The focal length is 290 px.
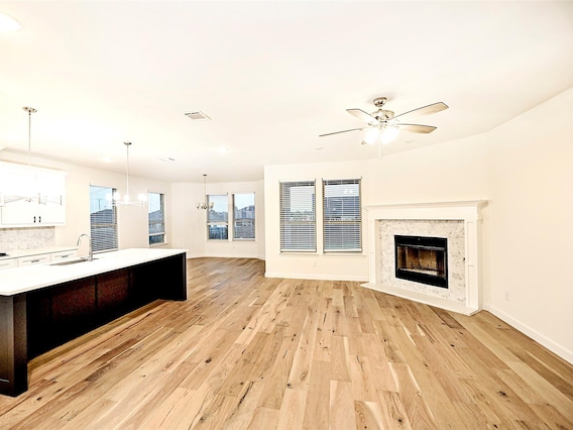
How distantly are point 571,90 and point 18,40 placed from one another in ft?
15.0

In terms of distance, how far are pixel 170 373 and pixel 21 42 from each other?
9.20ft

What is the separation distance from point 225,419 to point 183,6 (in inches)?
104

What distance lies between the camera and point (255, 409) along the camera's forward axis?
2140 mm

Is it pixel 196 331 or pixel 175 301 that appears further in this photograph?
pixel 175 301

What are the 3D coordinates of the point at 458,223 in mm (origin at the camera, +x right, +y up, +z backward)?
(2750, -141, -4792)

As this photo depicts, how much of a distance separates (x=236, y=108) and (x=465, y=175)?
147 inches

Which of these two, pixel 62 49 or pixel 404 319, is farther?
pixel 404 319

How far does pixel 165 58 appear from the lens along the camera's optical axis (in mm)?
2098

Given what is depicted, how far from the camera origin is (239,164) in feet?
21.1

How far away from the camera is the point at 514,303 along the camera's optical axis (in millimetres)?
3788

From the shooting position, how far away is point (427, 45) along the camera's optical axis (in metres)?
2.07

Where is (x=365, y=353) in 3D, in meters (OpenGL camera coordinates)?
(0.81, -1.44, -3.04)

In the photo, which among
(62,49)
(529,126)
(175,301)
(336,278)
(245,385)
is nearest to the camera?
(62,49)

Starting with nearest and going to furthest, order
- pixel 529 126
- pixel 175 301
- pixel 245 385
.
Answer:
pixel 245 385 < pixel 529 126 < pixel 175 301

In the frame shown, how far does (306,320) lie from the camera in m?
3.98

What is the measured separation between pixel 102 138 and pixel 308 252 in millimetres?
4457

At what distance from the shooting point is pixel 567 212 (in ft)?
9.62

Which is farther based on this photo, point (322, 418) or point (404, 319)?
point (404, 319)

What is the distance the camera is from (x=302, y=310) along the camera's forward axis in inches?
173

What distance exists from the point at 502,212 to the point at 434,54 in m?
2.83

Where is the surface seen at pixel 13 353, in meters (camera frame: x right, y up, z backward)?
(-2.23, -1.14, -2.25)

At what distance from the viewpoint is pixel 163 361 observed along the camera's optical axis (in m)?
2.80
